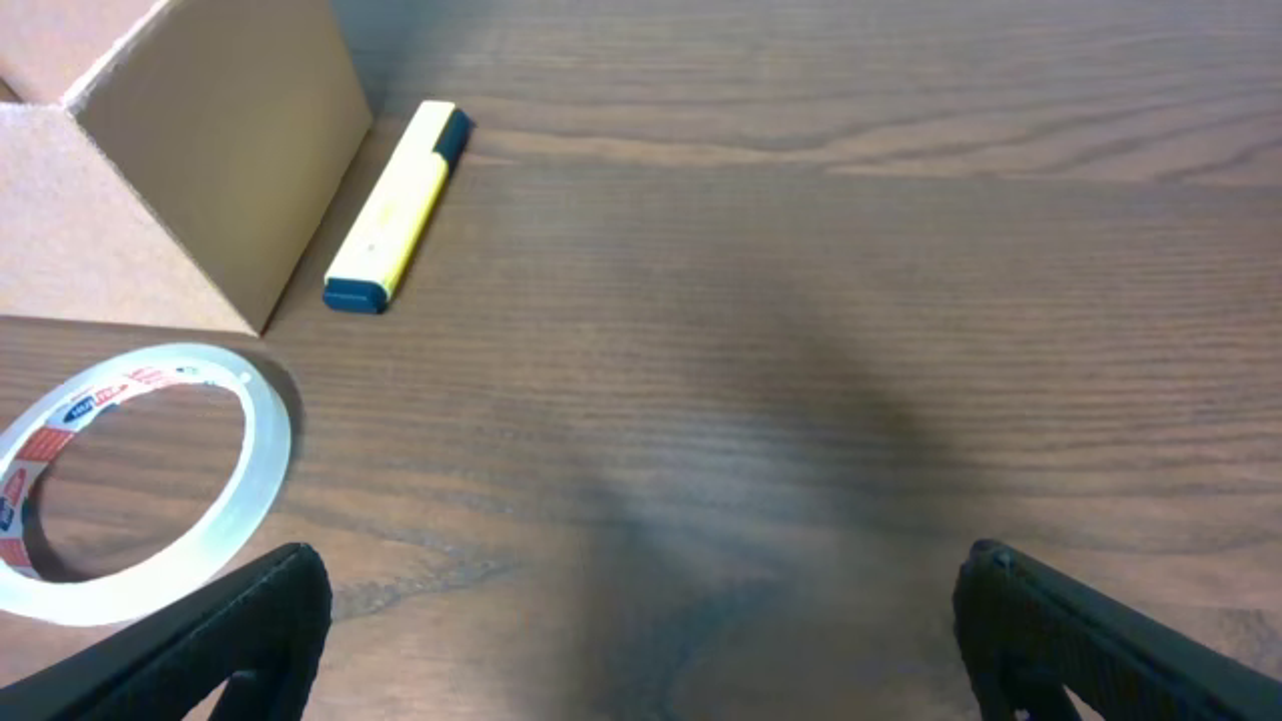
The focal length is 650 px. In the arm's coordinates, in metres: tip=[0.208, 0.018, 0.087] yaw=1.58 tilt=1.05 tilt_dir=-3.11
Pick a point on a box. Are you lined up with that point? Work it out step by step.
Box: pixel (185, 111)
Going straight down, the gripper lands at: (648, 698)
Error right in the image ≈ -0.147 m
Error up in the image ≈ 0.156 m
Image right, in the arm's axes = (cos(yaw), sin(yaw)) = (cos(1.58), sin(1.58)) = (-0.009, 1.000)
Image up, in the arm's axes = (-sin(yaw), cos(yaw)) = (-1.000, -0.009)
Move = error right × image right + error up × image up = -0.147 × (-0.009, 1.000) + 0.156 × (-1.000, -0.009) = (-0.155, -0.148) m
New position = tip + move = (0.208, 0.018) + (-0.155, -0.148) = (0.053, -0.130) m
Length of the move = √((-0.155)² + (-0.148)²) = 0.214 m
Lined up (within 0.02 m)? 0.214 ≥ 0.02, so no
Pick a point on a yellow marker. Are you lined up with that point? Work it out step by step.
Yellow marker: pixel (363, 277)
Going straight down, the gripper lands at: (648, 698)
Error right in the image ≈ -0.107 m
Error up in the image ≈ 0.140 m
Image right, in the arm's axes = (cos(yaw), sin(yaw)) = (cos(1.58), sin(1.58)) = (-0.009, 1.000)
Image up, in the arm's axes = (-sin(yaw), cos(yaw)) = (-1.000, -0.009)
Move = error right × image right + error up × image up = -0.107 × (-0.009, 1.000) + 0.140 × (-1.000, -0.009) = (-0.139, -0.108) m
New position = tip + move = (0.208, 0.018) + (-0.139, -0.108) = (0.069, -0.090) m
Length of the move = √((-0.139)² + (-0.108)²) = 0.176 m
Lined up (within 0.02 m)? 0.176 ≥ 0.02, so no
